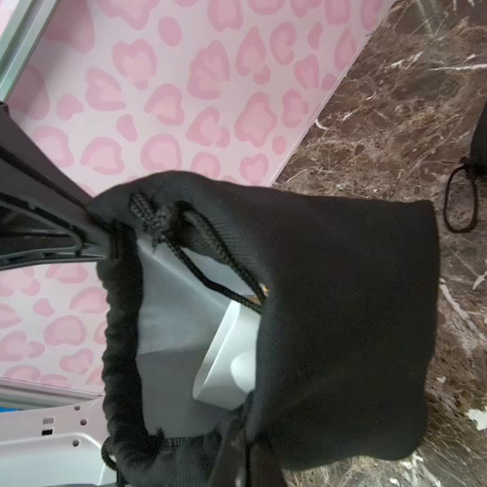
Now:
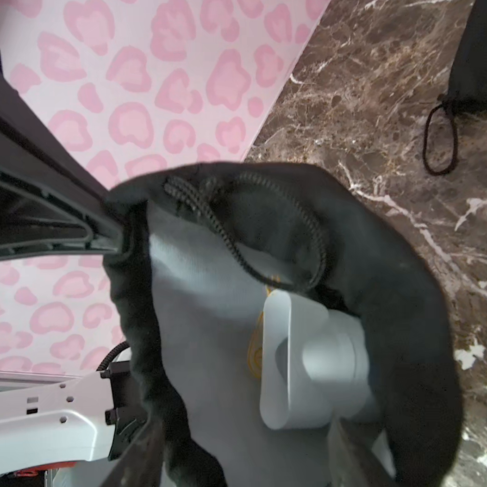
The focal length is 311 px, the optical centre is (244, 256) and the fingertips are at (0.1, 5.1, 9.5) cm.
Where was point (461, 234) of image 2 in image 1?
[479, 293]
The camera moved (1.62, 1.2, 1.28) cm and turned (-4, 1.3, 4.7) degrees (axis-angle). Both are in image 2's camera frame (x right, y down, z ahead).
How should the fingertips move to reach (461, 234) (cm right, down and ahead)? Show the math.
Same point in image 1: (479, 293)
Lens distortion: small, but non-square pixels can throw off triangulation
Estimated depth ≈ 27.0 cm
Right of the camera = (x − centre x) × depth ÷ focal length = (461 − 244) × 27.0 ÷ 311 = 18.8 cm
Down from the camera = (y − centre y) × depth ÷ focal length = (234 − 256) × 27.0 ÷ 311 = -1.9 cm
Offset = (right, down, depth) − fingertips = (18.8, -1.9, 27.0) − (0.1, 5.1, 9.5) = (18.7, -7.0, 17.5) cm
Would the fingertips close on that exact spot? no
